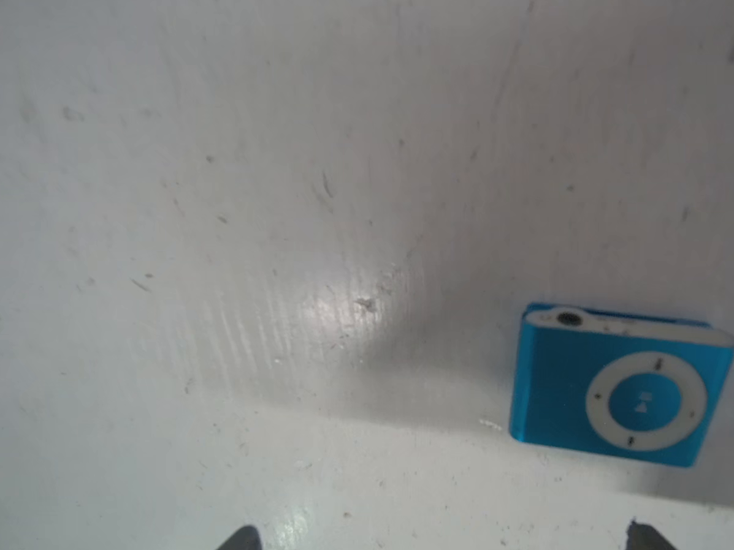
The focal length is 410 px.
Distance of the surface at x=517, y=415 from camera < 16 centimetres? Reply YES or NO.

YES

